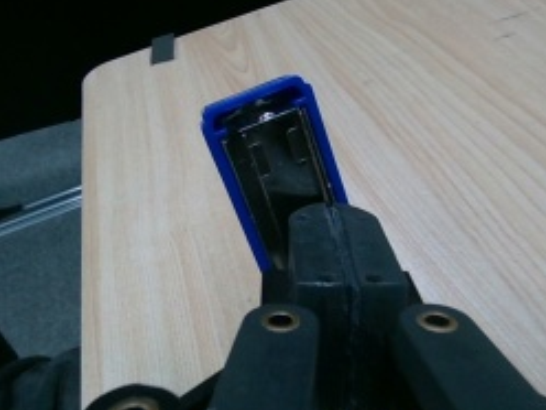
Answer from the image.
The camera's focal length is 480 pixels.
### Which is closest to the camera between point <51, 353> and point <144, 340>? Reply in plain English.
Point <144, 340>, I think.

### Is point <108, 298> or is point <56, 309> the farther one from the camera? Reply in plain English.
Probably point <56, 309>.

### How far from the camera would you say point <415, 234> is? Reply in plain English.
Its depth is about 8.8 in.

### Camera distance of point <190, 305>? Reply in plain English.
8.8 in from the camera.

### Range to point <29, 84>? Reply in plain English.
The depth is 45.8 in.

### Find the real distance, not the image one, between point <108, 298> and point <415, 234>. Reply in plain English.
They're about 6.0 in apart.

